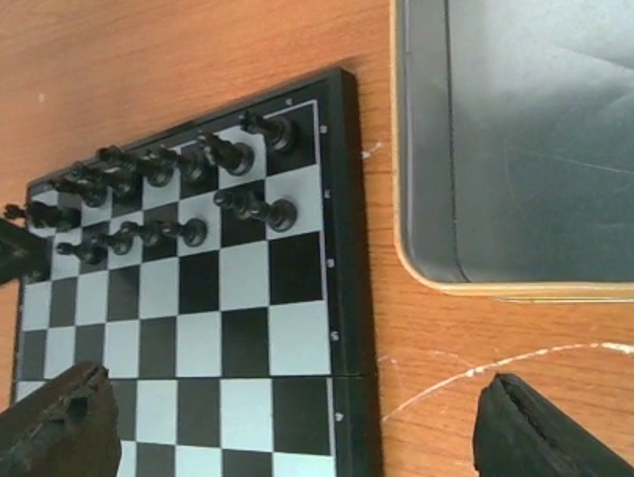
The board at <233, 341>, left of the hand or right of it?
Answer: Left.
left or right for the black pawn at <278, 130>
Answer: Left.
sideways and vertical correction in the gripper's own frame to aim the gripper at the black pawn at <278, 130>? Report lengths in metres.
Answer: Left by 0.011 meters, down by 0.040 meters.
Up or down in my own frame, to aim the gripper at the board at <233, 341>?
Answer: Down.
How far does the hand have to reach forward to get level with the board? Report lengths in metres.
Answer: About 0.159 meters.
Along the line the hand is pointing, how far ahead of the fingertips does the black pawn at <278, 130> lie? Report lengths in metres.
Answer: About 0.205 meters.
